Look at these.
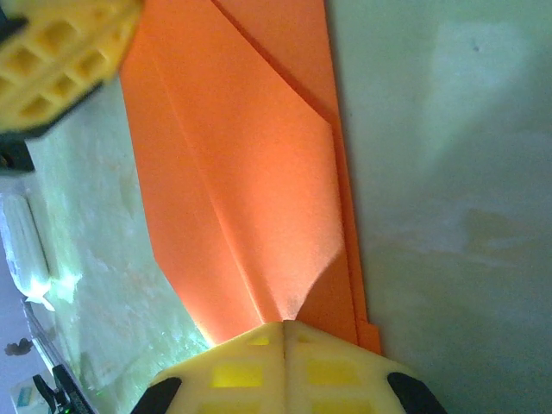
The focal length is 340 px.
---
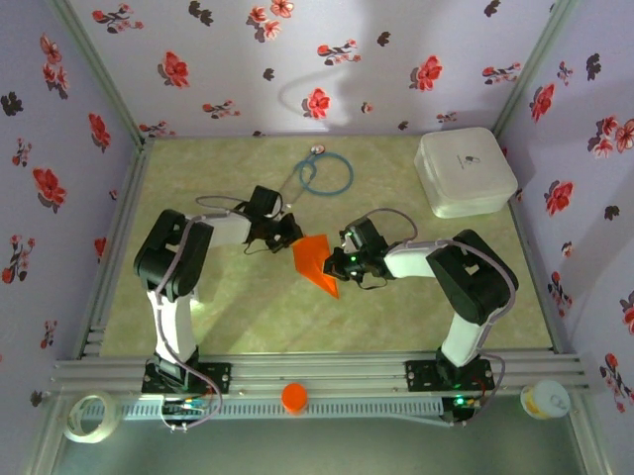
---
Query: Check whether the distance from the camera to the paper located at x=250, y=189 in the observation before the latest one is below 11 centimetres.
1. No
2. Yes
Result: 2.
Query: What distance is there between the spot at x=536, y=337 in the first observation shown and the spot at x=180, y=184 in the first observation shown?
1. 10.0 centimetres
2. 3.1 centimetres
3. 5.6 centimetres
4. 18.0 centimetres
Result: 1.
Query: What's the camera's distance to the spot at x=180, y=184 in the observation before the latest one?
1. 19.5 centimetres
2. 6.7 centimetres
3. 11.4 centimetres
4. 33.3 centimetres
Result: 3.
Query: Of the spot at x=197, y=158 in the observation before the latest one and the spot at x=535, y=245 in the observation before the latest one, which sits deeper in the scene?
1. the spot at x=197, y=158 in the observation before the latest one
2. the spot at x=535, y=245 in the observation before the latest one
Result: 1.
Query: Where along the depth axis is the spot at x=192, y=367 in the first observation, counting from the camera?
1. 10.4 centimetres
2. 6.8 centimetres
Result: 2.
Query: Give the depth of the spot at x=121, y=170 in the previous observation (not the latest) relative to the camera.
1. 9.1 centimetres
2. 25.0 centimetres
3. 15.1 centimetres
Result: 3.
